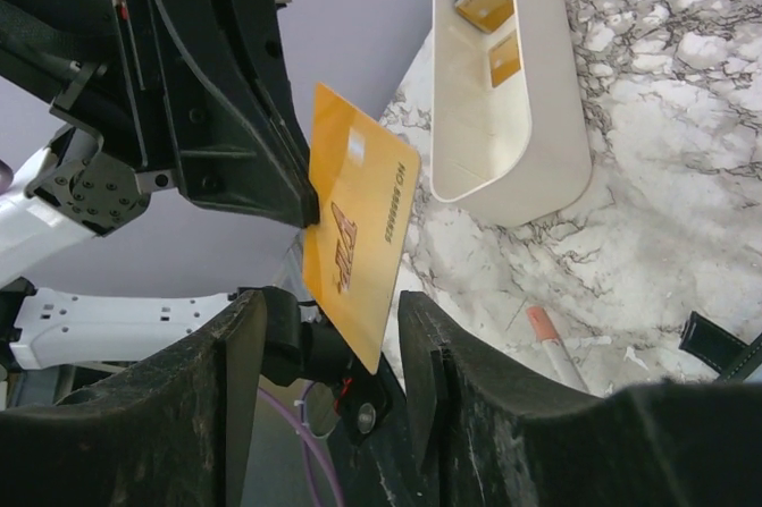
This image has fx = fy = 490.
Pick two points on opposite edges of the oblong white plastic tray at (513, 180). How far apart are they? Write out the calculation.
Real size ~ 12.7 cm
Edges: (433, 94), (578, 94)
Apparent size = 578 - 433 = 145 px
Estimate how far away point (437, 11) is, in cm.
50.5
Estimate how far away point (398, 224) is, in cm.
13.9
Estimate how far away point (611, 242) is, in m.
0.347
